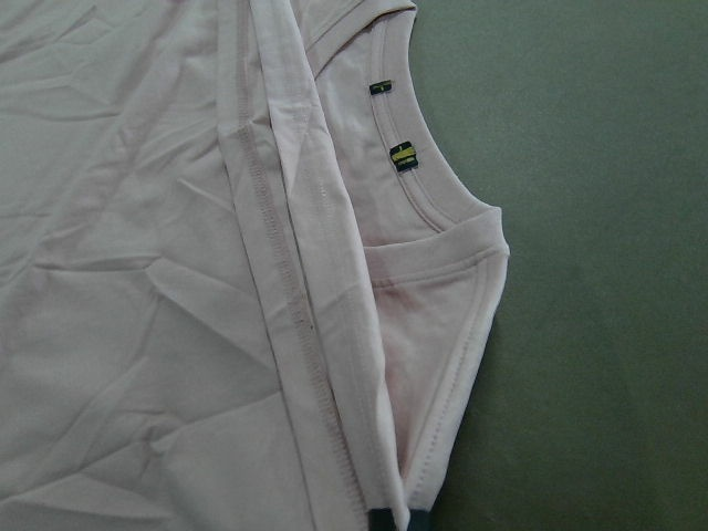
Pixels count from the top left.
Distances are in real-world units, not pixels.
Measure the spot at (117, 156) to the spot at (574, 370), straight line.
269 mm.

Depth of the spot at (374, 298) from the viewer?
241 mm.

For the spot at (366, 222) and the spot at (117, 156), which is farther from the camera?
The spot at (117, 156).

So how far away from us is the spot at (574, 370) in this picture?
216 mm.

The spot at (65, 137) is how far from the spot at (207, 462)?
218 mm.

